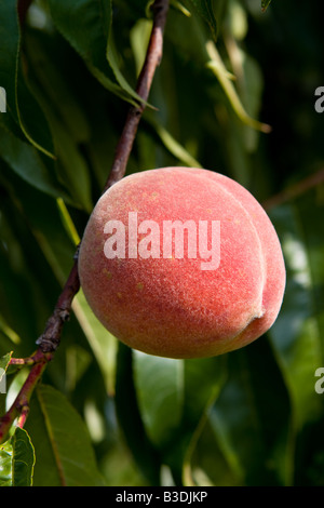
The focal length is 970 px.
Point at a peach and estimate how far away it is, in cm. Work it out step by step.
Position in the image: (183, 263)
Endpoints: (85, 228), (280, 299)
Apparent size = sqrt((280 - 85)**2 + (299 - 228)**2) = 208 px
True size ~ 7.3 cm
Distance = focal length * true size / apparent size = 970 * 7.3 / 208 = 34.0 cm
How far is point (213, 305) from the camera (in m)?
0.336
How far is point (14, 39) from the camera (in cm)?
36.6
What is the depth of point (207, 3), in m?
0.342
